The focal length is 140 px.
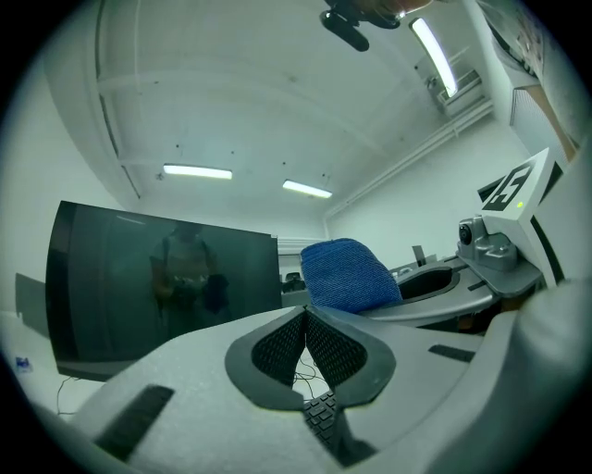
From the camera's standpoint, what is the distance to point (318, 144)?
92.24 inches

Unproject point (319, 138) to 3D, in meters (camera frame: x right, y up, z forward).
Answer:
(0.339, 1.795, 2.204)

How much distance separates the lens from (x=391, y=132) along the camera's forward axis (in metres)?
2.032

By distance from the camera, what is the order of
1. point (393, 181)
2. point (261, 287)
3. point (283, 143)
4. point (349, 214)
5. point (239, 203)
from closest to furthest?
point (261, 287) < point (283, 143) < point (393, 181) < point (239, 203) < point (349, 214)

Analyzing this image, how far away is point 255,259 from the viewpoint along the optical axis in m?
0.381

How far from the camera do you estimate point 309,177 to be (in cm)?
318.2

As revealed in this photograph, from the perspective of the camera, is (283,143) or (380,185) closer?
(283,143)

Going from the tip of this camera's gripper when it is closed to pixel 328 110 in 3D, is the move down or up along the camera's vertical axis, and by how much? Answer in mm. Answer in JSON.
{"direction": "up", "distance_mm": 2009}

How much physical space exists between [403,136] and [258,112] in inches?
108.20

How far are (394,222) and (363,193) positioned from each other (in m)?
0.958

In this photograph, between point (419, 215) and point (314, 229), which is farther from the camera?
point (314, 229)

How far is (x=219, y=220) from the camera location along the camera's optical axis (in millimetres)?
2974

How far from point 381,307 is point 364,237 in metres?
3.572

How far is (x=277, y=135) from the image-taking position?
6.775 ft

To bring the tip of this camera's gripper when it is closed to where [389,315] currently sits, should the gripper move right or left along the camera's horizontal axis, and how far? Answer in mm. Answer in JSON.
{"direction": "right", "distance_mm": 57}

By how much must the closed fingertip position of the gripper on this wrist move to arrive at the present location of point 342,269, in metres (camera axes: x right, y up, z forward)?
(0.027, 0.027, 0.002)

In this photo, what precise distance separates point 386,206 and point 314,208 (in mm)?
2058

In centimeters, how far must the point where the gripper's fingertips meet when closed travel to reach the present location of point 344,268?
3.9

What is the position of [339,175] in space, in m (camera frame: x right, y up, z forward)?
(0.965, 1.536, 3.212)

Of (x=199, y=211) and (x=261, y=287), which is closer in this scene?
(x=261, y=287)

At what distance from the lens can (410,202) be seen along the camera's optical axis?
7.787ft

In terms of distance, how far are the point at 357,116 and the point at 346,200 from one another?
192.7 centimetres

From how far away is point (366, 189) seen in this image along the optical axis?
2886 mm

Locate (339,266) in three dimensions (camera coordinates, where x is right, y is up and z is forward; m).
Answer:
(0.033, -0.024, 0.113)

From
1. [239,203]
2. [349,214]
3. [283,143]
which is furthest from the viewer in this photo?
[349,214]

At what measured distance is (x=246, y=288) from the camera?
13.53 inches

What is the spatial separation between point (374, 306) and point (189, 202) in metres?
3.815
